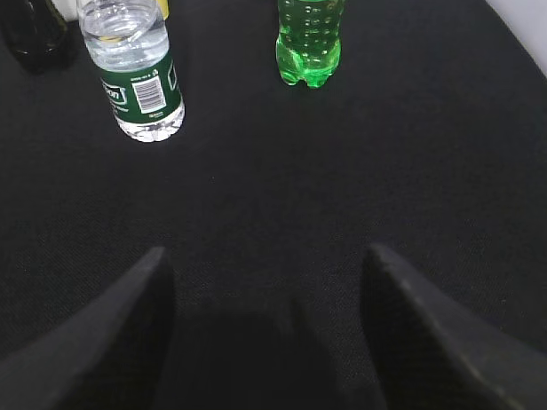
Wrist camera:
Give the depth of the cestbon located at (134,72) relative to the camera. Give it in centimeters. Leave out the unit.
30.3
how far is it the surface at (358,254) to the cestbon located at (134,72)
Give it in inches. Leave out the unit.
7.9
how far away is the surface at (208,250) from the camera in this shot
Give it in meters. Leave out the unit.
0.301
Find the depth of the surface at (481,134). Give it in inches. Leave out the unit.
14.4
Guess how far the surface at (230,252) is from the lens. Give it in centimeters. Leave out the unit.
30.0
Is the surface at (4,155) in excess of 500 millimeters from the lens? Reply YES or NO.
NO
